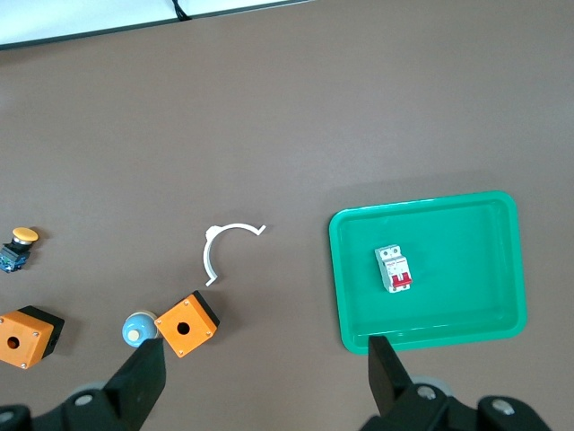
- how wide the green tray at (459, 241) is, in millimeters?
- About 334 mm.
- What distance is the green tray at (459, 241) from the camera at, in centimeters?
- About 63.6 cm.
